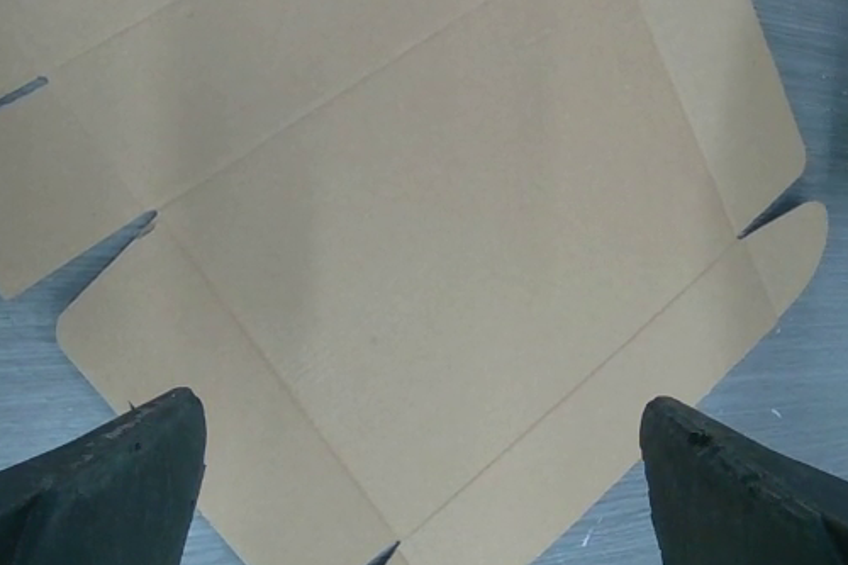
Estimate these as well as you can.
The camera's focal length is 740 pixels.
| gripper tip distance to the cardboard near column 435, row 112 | 20.4 cm |
